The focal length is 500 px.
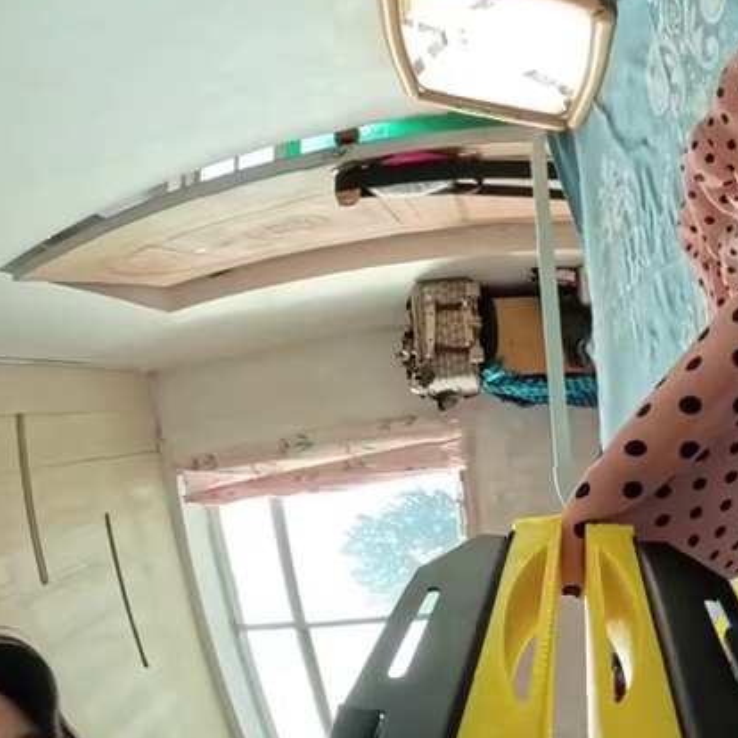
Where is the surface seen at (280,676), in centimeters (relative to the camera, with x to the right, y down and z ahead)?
(-103.2, 276.9, 426.0)

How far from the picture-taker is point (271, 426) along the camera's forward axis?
13.356 feet

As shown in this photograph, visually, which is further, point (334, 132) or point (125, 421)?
point (125, 421)

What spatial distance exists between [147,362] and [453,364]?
8.344ft

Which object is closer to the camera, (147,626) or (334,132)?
(334,132)

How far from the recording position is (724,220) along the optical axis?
0.35m

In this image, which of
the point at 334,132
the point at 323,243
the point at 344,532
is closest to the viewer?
the point at 334,132

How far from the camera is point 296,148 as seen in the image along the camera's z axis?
1547 millimetres

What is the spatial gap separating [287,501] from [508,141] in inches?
138.31

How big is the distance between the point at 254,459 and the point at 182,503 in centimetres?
84.6

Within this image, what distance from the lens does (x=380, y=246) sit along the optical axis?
2627mm

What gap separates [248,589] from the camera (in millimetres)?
4353

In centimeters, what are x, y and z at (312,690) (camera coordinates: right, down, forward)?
(-72.5, 288.7, 414.8)

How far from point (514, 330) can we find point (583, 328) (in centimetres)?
41.5

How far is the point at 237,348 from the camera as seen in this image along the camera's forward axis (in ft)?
13.26

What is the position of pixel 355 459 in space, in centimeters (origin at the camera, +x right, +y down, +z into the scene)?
(-11.0, 66.8, 387.2)

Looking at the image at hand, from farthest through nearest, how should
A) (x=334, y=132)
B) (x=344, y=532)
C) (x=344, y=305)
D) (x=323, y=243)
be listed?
1. (x=344, y=532)
2. (x=344, y=305)
3. (x=323, y=243)
4. (x=334, y=132)

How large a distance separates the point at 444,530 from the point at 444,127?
10.344 ft

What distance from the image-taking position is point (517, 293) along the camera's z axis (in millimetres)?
3039

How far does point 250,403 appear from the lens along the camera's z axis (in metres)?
4.13

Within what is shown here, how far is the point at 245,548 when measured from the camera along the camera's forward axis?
14.297 ft

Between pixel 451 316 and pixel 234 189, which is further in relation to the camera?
pixel 451 316

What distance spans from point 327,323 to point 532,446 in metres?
1.74
